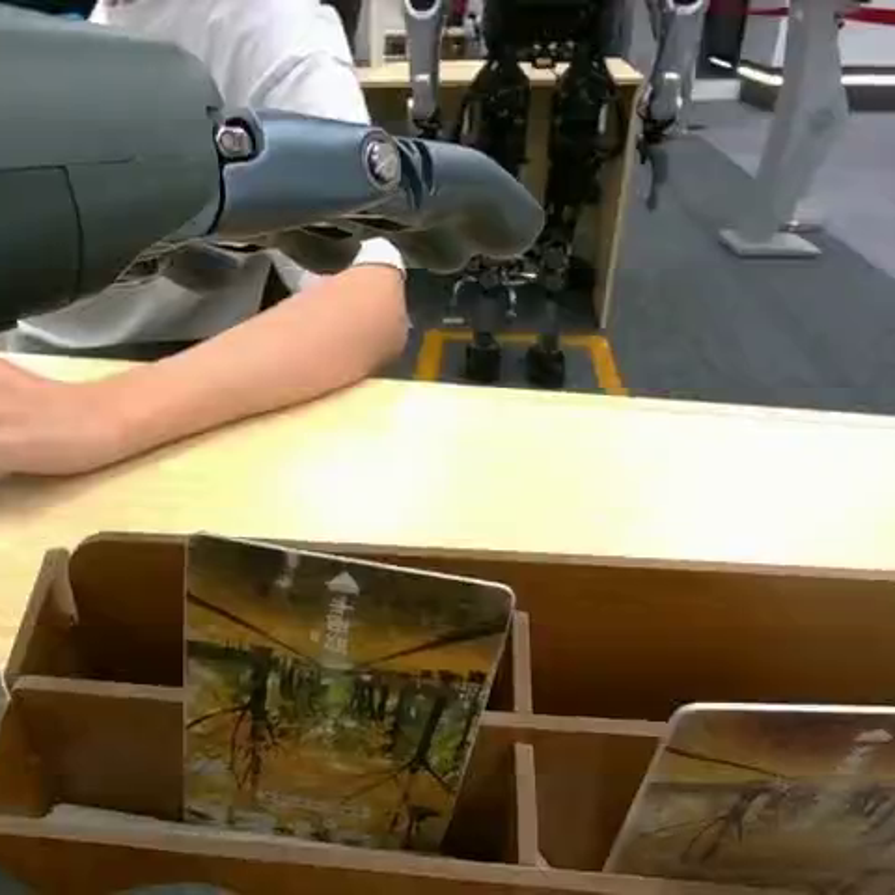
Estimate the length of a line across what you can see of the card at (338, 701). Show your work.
Real span ≈ 5.4 cm
Edge pixels: (182, 674), (477, 726)
Span in pixels = √((477 − 182)² + (726 − 674)²) = 300 px
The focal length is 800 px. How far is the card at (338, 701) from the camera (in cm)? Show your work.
Distance = focal length × real span / span in pixels = 800 × 5.4 / 300 = 14.4 cm
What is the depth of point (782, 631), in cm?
15.9
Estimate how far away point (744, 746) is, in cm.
11.3
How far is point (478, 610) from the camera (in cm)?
12.9
